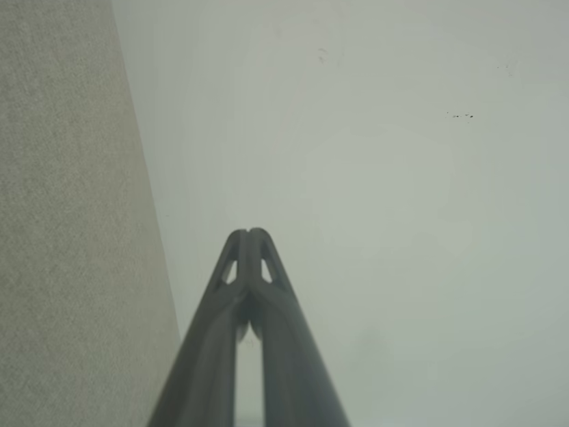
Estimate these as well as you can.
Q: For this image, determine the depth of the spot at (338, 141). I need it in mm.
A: 600 mm
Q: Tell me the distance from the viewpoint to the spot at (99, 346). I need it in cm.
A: 25.8 cm
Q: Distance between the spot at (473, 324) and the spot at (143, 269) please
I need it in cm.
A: 81.3 cm
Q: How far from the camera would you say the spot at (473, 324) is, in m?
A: 0.838 m
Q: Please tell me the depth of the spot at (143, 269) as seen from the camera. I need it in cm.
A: 35.2 cm
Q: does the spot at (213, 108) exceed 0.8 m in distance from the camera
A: no
